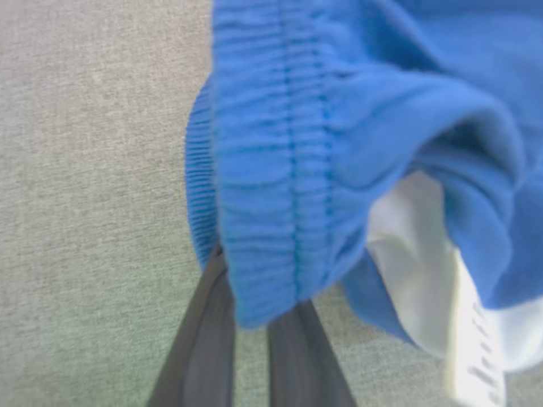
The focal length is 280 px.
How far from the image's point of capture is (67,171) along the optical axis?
0.105 metres

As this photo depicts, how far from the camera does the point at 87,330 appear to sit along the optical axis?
0.095 metres

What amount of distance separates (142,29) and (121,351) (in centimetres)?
14.3

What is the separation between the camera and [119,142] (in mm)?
111

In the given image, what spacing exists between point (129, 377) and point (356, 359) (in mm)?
84

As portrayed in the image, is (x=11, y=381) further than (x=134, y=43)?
No

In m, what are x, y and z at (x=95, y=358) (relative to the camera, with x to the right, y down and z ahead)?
(-0.064, 0.056, 0.093)

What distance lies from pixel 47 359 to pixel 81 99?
107 millimetres

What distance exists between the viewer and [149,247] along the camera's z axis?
0.103 metres

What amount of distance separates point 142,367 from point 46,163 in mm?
91

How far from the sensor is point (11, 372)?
88mm

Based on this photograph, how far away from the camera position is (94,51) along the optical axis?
0.393 ft

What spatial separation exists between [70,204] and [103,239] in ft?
0.067

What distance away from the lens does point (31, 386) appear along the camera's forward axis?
8.8 cm

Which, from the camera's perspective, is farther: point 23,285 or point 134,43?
point 134,43

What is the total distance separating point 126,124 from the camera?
0.113 metres

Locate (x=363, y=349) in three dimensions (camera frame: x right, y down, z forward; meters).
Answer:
(0.035, 0.056, 0.112)

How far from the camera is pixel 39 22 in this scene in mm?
122

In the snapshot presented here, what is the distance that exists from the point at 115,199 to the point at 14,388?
0.253 feet

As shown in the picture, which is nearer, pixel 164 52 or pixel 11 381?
pixel 11 381

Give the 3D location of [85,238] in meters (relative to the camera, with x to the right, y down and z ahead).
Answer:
(-0.073, 0.014, 0.101)
